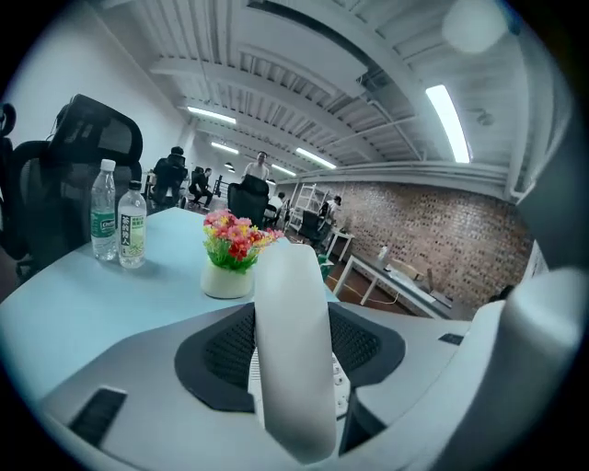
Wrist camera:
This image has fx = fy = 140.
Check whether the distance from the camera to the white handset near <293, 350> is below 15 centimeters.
Yes.
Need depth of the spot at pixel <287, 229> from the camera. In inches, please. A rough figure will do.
About 199 inches.
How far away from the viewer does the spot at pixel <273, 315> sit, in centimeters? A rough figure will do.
About 9 centimeters.
